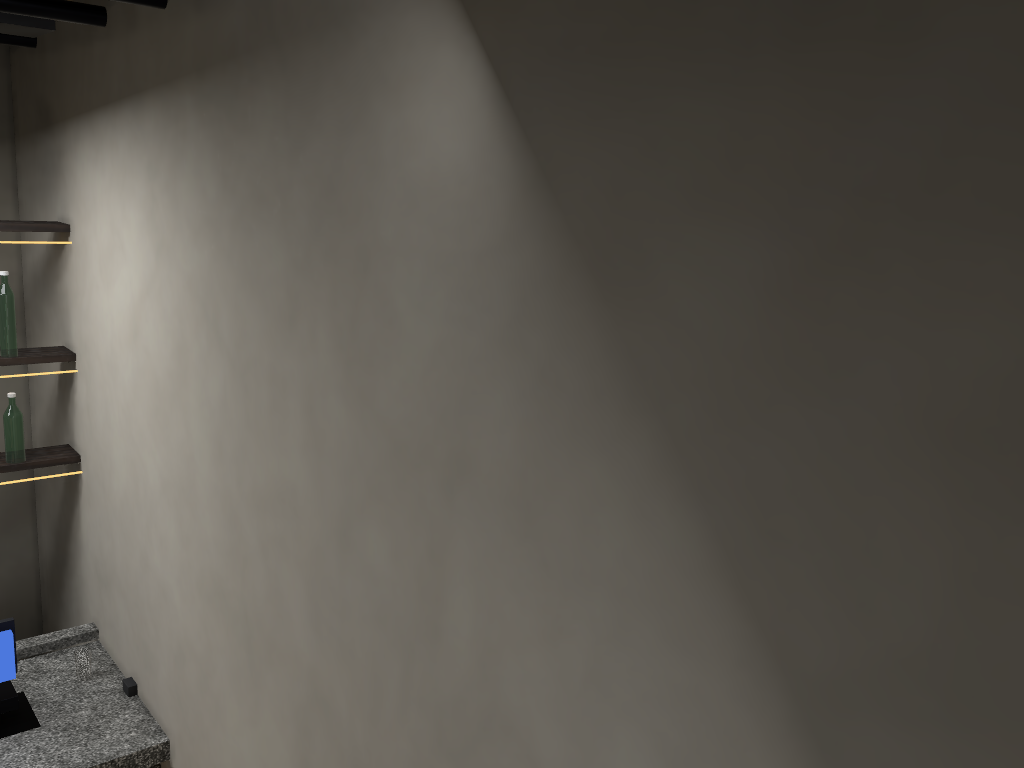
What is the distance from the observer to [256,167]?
2.552m

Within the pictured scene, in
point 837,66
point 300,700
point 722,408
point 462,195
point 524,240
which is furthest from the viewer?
point 300,700

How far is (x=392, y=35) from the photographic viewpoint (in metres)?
1.967

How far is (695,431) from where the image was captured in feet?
4.659

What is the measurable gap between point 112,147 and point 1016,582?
3480 millimetres

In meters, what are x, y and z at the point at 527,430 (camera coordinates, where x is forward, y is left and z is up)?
(1.738, -0.030, -0.090)

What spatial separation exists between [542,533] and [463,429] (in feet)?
0.989

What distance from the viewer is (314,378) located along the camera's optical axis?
2399 millimetres

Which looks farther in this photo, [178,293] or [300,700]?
[178,293]

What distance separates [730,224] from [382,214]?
38.29 inches

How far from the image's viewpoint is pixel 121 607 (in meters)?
4.039

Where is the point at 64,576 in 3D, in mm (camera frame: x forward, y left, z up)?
(4837, 2407, -1036)

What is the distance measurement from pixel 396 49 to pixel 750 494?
4.078 feet

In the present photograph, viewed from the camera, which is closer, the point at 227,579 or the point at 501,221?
the point at 501,221

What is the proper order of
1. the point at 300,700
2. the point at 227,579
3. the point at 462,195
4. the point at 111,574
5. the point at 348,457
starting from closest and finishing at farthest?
the point at 462,195 → the point at 348,457 → the point at 300,700 → the point at 227,579 → the point at 111,574

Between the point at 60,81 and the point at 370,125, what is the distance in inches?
105.40

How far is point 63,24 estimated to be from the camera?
388.9 centimetres

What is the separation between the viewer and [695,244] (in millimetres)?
1386

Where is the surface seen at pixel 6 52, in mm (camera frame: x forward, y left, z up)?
(4677, 2629, 1724)

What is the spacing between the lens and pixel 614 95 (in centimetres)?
148.6

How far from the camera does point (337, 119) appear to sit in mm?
2181

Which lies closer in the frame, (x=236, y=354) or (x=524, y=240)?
(x=524, y=240)

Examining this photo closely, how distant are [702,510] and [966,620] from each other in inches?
16.32
